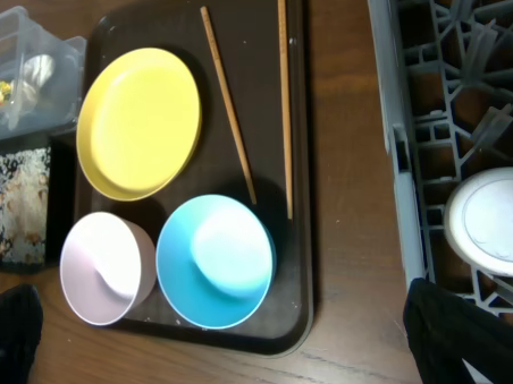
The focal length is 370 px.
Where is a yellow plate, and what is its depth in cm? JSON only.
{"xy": [140, 118], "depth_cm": 44.9}
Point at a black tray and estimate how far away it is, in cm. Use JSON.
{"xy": [157, 23], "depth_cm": 45.9}
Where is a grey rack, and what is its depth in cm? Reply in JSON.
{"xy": [487, 56], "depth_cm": 24.2}
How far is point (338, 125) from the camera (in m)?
0.341
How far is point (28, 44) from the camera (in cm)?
44.1
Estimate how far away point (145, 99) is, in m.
0.447
